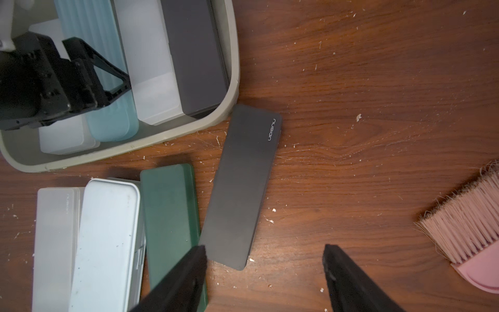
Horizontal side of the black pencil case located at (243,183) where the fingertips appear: right
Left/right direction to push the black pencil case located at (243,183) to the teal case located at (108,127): left.
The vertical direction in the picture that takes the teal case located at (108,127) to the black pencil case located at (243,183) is down.
